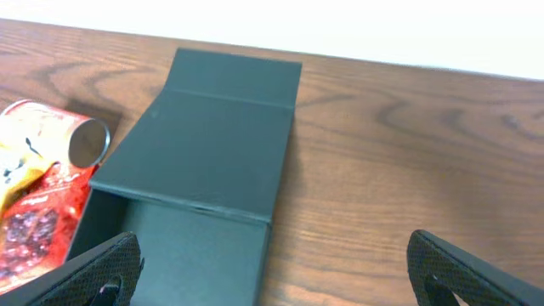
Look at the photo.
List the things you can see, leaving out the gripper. A dark box with its lid open, a cup-like cylinder lying on its side, a shiny red packet and something yellow are on a wooden surface.
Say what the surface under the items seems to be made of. It seems to be made of wood, or something with a brown wood-grain finish.
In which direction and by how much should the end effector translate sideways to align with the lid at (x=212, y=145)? left 7.1 cm
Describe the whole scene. An open dark box with a folded-back lid sits on a brown wood-grain surface in front of a plain white background. To its left are a pale, reddish cylinder on its side with a dark open end, a shiny red packet and something yellow. Two dark gripper fingers reach in from the bottom corners, and the right side of the surface is clear.
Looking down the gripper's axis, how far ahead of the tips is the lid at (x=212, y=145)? 24.0 cm
